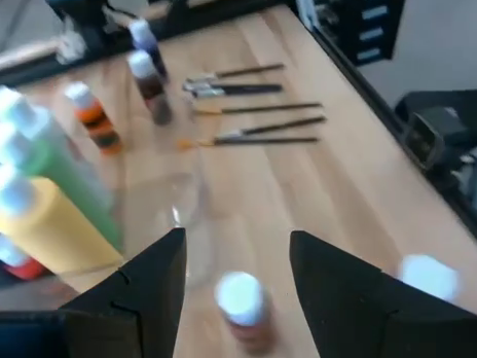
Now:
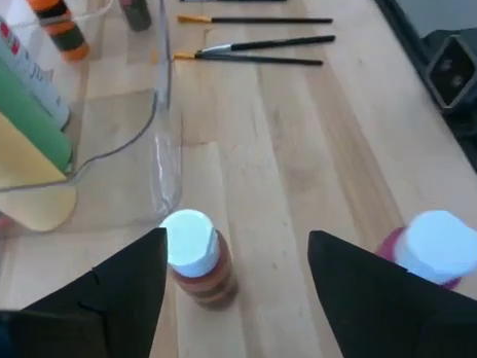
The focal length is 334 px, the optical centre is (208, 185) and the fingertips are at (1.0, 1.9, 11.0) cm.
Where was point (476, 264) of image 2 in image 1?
[453, 293]
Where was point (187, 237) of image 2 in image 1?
[236, 292]
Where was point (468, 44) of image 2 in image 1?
[428, 122]
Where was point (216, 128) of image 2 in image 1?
[239, 202]
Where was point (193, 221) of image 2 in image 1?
[243, 281]
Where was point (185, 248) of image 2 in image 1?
[235, 300]
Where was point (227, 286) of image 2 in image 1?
[270, 335]
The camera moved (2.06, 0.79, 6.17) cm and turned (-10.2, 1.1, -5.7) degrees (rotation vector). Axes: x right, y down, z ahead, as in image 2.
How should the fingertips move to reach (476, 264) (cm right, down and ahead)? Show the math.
Match in image 1: (453, 293)
Lens distortion: small
With the camera's turn undone = (453, 293) rotated by (10.2, -1.1, 5.7) degrees = (424, 251)
Parallax in x = 424 − 476 = -52 px
Pixels from centre = 424 − 208 = 216 px
Depth = (focal length × move right − pixels from centre × move ahead) ÷ parallax = (334 × 2.06 − 216 × 6.17) ÷ (-52) = (688.04 − 1332.72) ÷ (-52) = -644.68 ÷ (-52) = 12.4 cm
Right of the camera ≈ 10.1 cm
Down from the camera ≈ 3.0 cm
Offset = (right, down, depth) − fingertips = (10.1, 3.0, 12.4) − (1.0, 1.9, 11.0) = (9.1, 1.1, 1.4) cm
Between the fingers? no
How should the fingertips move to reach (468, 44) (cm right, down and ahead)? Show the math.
Match in image 1: (428, 122)
Lens distortion: small
With the camera's turn undone = (428, 122) rotated by (10.2, -1.1, 5.7) degrees = (437, 82)
Parallax in y = 82 − 44 = 38 px
Pixels from centre = 82 − 185 = -103 px
Depth = (focal length × move down − pixels from centre × move ahead) ÷ parallax = (334 × 0.79 − (-103) × 6.17) ÷ 38 = (263.86 − (-635.51)) ÷ 38 = 899.37 ÷ 38 = 23.7 cm
Right of the camera ≈ 18.7 cm
Down from the camera ≈ -10.1 cm
Offset = (right, down, depth) − fingertips = (18.7, -10.1, 23.7) − (1.0, 1.9, 11.0) = (17.7, -12.0, 12.7) cm
Between the fingers? no
